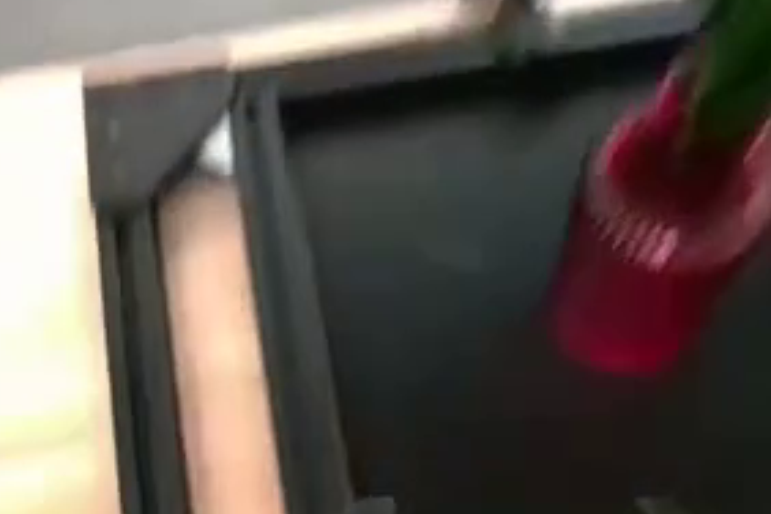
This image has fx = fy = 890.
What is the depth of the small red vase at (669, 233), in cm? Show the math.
Physical size ≈ 5.2 cm
Endpoints: (581, 189), (735, 266)
Size in pixels = sqrt((735 - 581)^2 + (266 - 189)^2) = 172 px
Depth = focal length * physical size / size in pixels = 890 * 5.2 / 172 = 26.9 cm
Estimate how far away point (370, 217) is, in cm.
36.2
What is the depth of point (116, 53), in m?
1.436
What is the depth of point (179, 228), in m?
0.350
